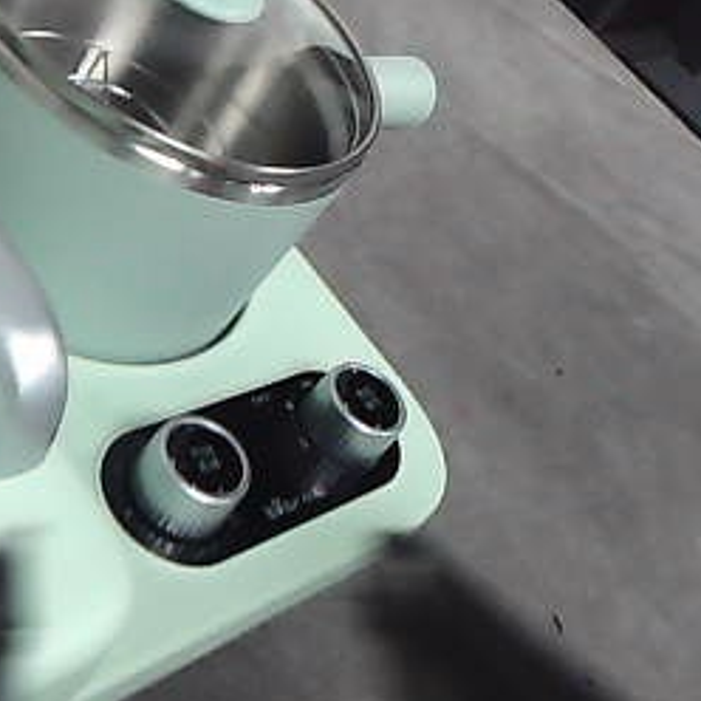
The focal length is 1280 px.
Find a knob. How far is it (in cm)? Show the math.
Position in the image: (190, 479)
Edges: (147, 517), (231, 434)
Span in pixels = sqrt((231 - 147)**2 + (517 - 434)**2) = 118 px
Physical span ~ 3.8 cm
Distance from the camera = focal length * physical span / span in pixels = 1280 * 3.8 / 118 = 41.2 cm
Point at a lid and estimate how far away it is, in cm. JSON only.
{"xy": [139, 4], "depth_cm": 40.4}
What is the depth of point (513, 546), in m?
0.553
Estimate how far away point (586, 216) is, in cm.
80.4
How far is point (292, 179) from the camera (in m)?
0.390
